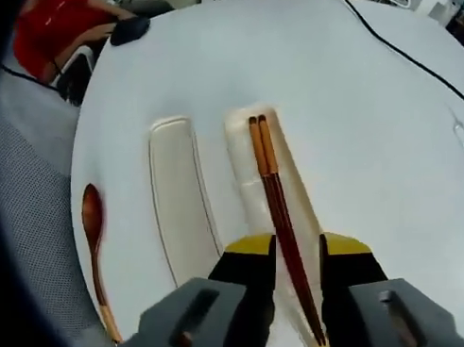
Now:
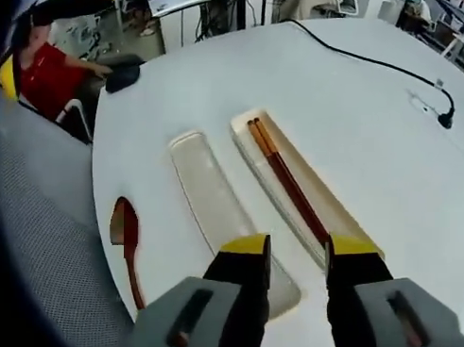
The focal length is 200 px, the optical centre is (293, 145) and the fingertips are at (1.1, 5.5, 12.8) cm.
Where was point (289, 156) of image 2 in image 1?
[289, 176]
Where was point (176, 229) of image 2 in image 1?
[139, 237]
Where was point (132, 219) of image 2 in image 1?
[98, 213]
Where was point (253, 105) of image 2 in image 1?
[261, 97]
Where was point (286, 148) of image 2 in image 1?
[288, 166]
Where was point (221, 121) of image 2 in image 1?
[219, 109]
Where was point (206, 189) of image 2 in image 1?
[178, 197]
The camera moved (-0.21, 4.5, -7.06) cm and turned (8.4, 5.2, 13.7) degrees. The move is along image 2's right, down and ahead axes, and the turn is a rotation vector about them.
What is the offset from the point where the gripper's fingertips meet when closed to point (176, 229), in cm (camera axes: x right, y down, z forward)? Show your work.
Match in image 1: (139, 237)
Lens distortion: too large to triangulate
Depth by eye ≈ 17.4 cm
Right of the camera ≈ -12.7 cm
Down from the camera ≈ 9.1 cm
From the fingertips = (right, down, depth) − fingertips = (-12.7, 9.1, 17.4) − (1.1, 5.5, 12.8) = (-13.8, 3.6, 4.6) cm
Between the fingers? no
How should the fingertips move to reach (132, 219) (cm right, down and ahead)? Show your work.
Match in image 1: (98, 213)
Lens distortion: too large to triangulate
Depth by eye ≈ 15.9 cm
Right of the camera ≈ -18.2 cm
Down from the camera ≈ 8.4 cm
From the fingertips = (right, down, depth) − fingertips = (-18.2, 8.4, 15.9) − (1.1, 5.5, 12.8) = (-19.3, 2.9, 3.1) cm
Between the fingers? no
